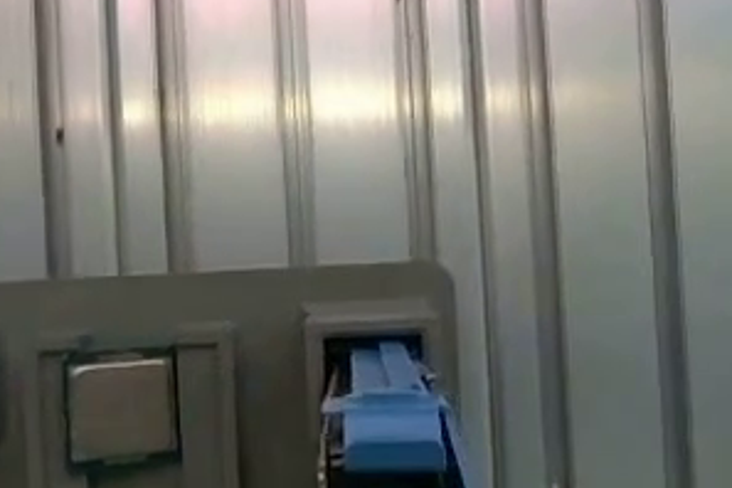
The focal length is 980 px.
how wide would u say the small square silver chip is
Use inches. It measures about 1.3 inches.
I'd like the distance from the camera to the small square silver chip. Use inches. The camera is 11.9 inches from the small square silver chip.
